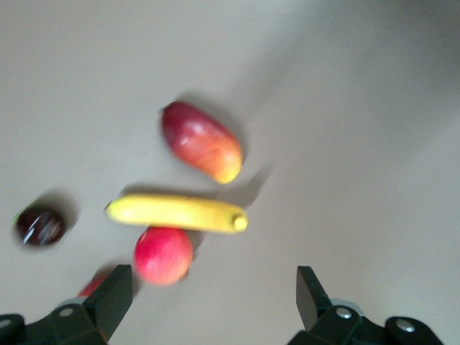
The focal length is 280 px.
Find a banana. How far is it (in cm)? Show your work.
Location: (177, 213)
Edges: (107, 205), (247, 218)
Size in pixels = sqrt((247 - 107)^2 + (218 - 205)^2) = 141 px
Physical size: about 18.5 cm
Distance from the camera = focal length * physical size / size in pixels = 280 * 18.5 / 141 = 36.7 cm
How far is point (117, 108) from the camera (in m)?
0.37
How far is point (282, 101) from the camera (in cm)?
36.9
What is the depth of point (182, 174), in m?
0.40
